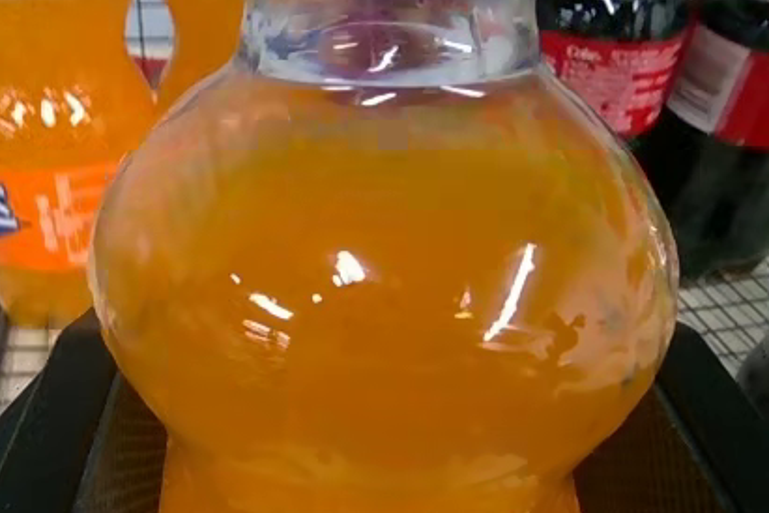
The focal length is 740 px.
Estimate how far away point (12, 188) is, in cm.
24.3
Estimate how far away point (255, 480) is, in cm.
7.0
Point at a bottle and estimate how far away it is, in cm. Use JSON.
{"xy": [382, 268], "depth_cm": 6.1}
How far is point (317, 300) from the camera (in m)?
0.061
